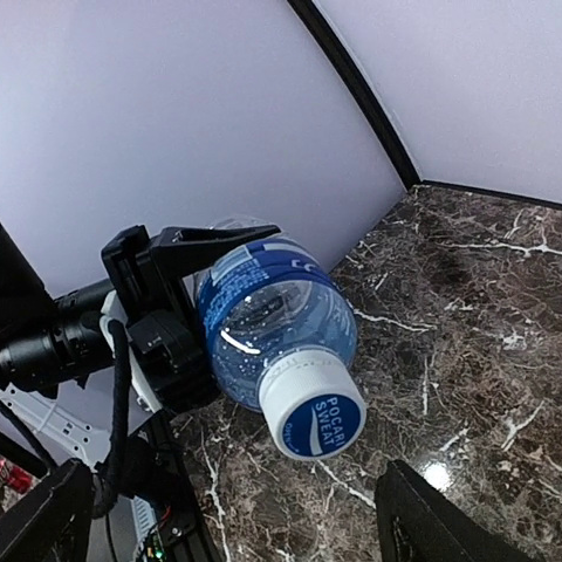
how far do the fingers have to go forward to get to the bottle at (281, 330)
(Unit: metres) 0.063 m
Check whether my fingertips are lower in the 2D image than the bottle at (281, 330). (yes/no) yes
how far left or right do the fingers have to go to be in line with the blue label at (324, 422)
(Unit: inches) 1.0 in right
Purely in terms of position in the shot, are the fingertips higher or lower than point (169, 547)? higher
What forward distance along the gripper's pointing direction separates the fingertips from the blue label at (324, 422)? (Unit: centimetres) 2.2 cm
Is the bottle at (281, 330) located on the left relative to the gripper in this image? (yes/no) no
